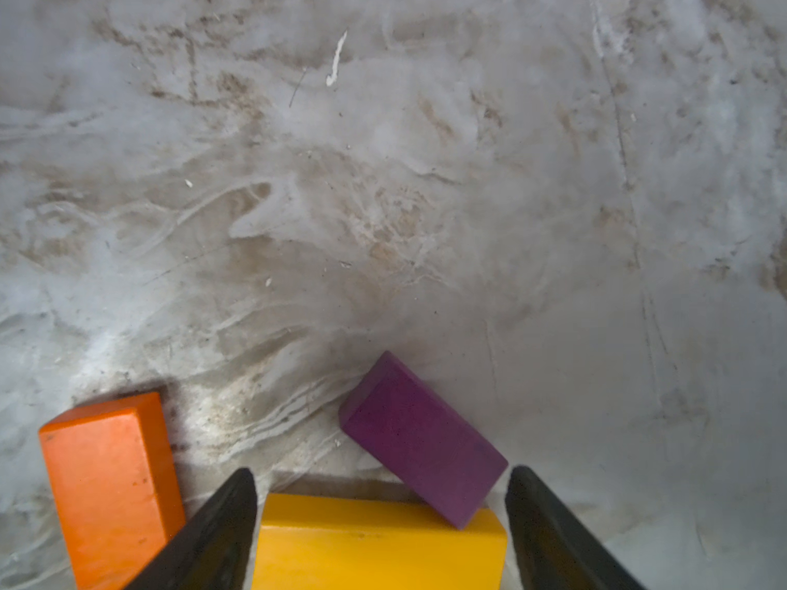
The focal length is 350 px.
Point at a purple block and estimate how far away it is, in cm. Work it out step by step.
Position in the image: (396, 417)
Edge pixels: (358, 384), (487, 494)
Span in pixels = √((487 - 358)² + (494 - 384)²) = 170 px
Real span ≈ 6.0 cm
Depth = focal length · real span / span in pixels = 350 · 6.0 / 170 = 12.4 cm
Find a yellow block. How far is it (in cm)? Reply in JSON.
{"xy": [337, 549], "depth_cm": 12.0}
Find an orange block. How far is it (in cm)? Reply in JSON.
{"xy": [106, 446], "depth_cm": 10.7}
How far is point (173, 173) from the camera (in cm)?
11.7
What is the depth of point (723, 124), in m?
0.148
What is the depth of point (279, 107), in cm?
12.0
